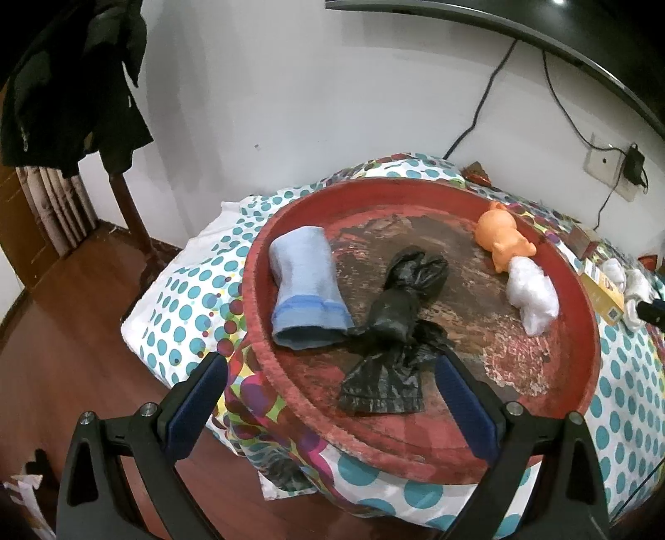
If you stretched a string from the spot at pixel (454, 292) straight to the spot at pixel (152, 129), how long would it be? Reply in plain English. A straight line from the spot at pixel (454, 292) to the spot at pixel (152, 129) would be 103.5 centimetres long.
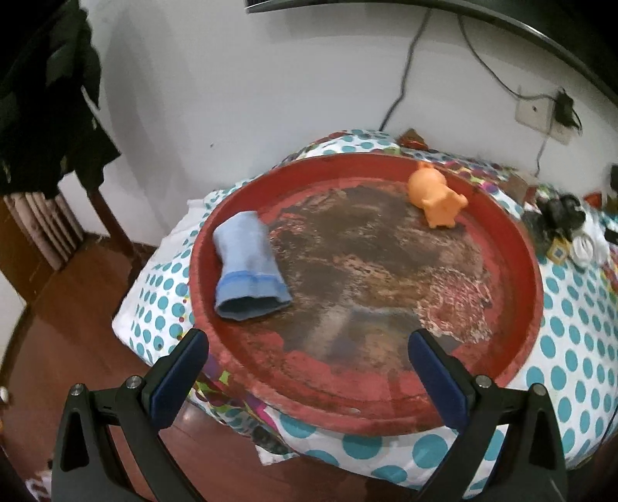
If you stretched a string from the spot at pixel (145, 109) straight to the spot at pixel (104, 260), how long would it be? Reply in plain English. A straight line from the spot at pixel (145, 109) to the spot at pixel (104, 260) would be 127.1 centimetres long.
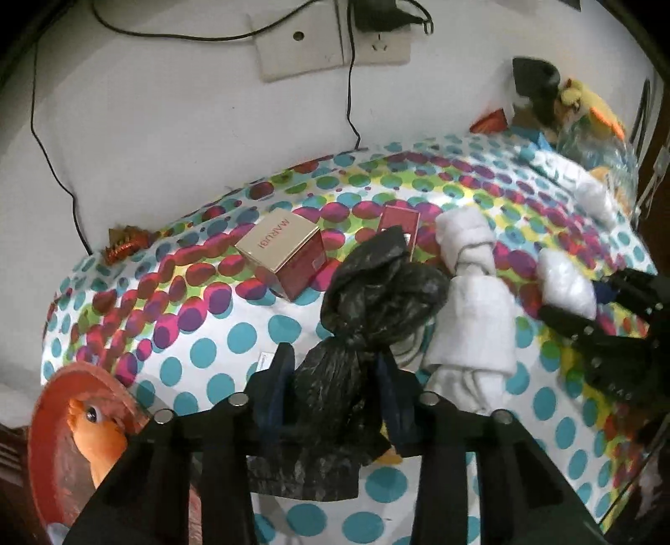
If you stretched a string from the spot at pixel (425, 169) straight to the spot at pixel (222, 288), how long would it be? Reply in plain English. A straight line from the spot at pixel (425, 169) to the spot at pixel (222, 288) would be 24.8 centimetres long.
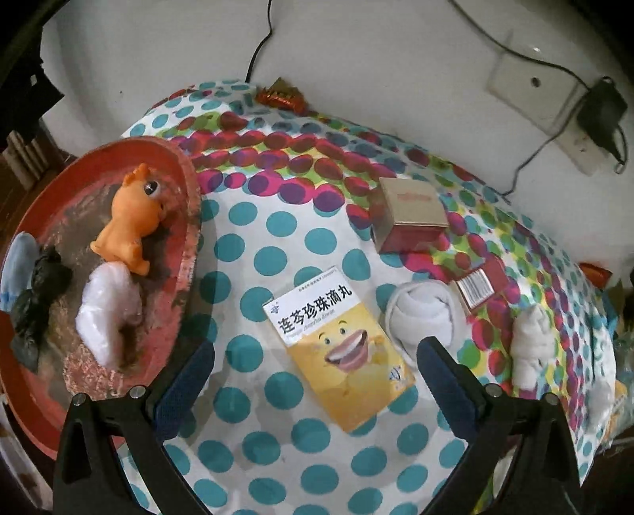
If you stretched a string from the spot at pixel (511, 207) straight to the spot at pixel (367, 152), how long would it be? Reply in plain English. A straight line from the spot at pixel (511, 207) to the spot at pixel (367, 152) would be 20.3 centimetres long.
